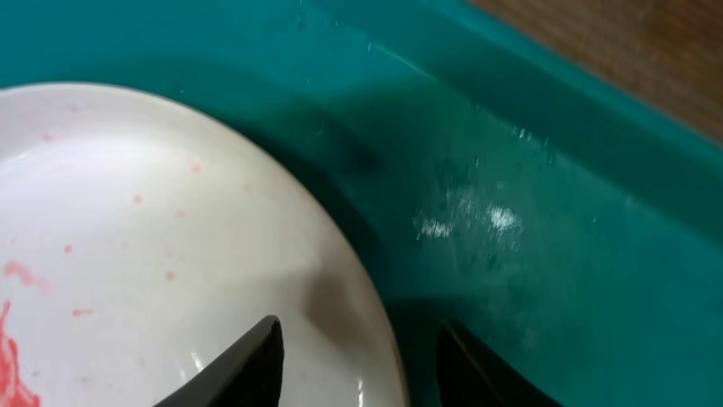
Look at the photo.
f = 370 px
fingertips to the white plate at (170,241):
6.5 centimetres
